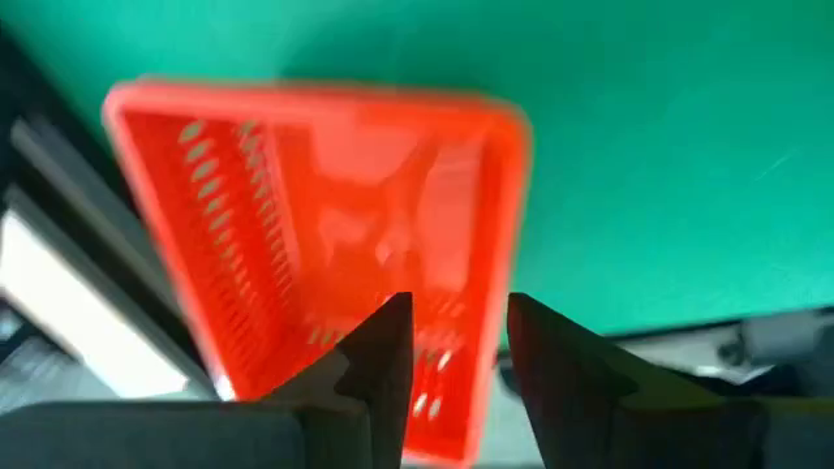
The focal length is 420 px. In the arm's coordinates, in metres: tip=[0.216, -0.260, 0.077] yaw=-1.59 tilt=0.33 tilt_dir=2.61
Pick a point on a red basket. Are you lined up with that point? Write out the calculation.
Red basket: at (331, 196)
Going straight down, the gripper lands at: (476, 179)
Gap right in the picture ≈ -0.063 m
Gap up in the picture ≈ -0.014 m
Picture right, in the arm's axes = (cos(yaw), sin(yaw)) = (cos(-1.59), sin(-1.59)) = (-0.019, -1.000)
Picture up, in the arm's axes = (-sin(yaw), cos(yaw)) = (1.000, -0.019)
Move = gap right · picture right + gap up · picture up = -0.063 · (-0.019, -1.000) + (-0.014) · (1.000, -0.019) = (-0.013, 0.063) m
New position = tip + move = (0.216, -0.260) + (-0.013, 0.063) = (0.203, -0.197) m
Length of the move = √((-0.013)² + 0.063²) = 0.064 m
Lined up (within 0.02 m)? 0.064 ≥ 0.02, so no
